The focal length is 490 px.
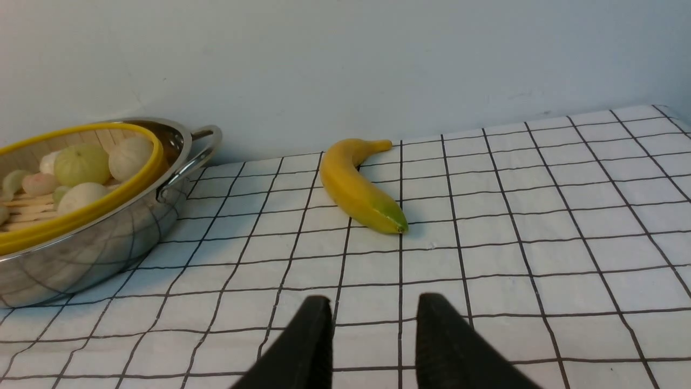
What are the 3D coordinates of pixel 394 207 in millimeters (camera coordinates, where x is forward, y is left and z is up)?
(416, -33, -3)

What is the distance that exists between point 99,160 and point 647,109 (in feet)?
1.882

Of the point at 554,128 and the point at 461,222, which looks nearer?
the point at 461,222

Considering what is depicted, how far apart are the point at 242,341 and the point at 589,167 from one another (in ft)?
1.123

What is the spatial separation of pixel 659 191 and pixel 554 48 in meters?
0.183

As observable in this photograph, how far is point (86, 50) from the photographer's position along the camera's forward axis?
513 millimetres

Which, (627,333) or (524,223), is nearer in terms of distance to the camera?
(627,333)

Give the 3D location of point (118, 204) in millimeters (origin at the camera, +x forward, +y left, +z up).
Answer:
(402, 194, -1)

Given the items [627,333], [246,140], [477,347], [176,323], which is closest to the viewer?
[477,347]

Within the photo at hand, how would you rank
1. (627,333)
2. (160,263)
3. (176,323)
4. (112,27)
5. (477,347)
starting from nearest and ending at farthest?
1. (477,347)
2. (627,333)
3. (176,323)
4. (160,263)
5. (112,27)

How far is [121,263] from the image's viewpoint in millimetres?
427

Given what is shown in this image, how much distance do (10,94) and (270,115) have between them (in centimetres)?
28.8

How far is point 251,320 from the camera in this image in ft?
1.193

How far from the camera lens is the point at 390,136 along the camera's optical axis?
0.570 m

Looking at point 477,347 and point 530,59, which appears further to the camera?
point 530,59

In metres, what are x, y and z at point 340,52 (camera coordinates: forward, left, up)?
(0.509, 0.016, 0.157)

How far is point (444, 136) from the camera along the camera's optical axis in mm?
560

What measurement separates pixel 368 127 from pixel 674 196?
305 millimetres

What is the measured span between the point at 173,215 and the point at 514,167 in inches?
13.07

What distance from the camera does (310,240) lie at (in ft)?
1.427

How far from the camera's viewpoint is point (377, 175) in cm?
51.2

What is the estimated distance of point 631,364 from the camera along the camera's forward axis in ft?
0.916

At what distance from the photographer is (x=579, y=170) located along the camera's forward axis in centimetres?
45.4
